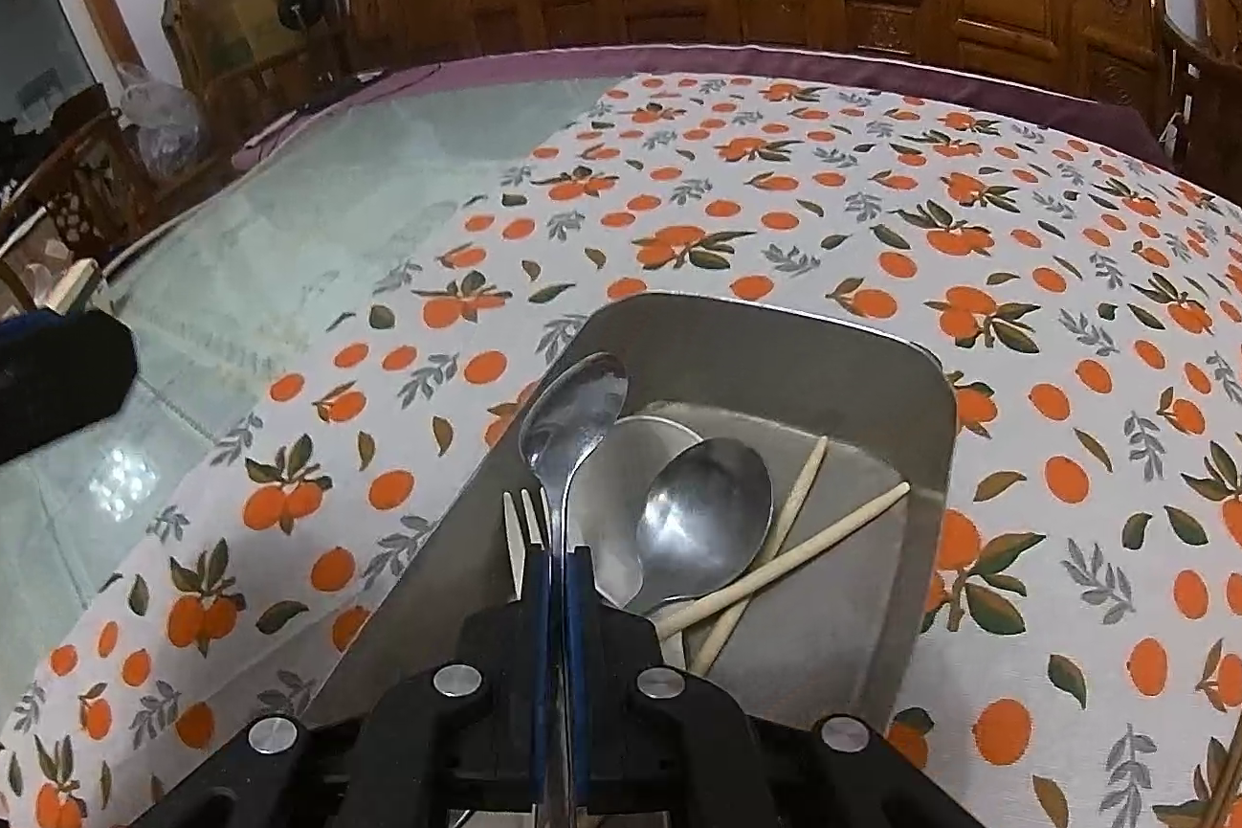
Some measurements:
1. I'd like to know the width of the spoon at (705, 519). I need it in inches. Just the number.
1.5
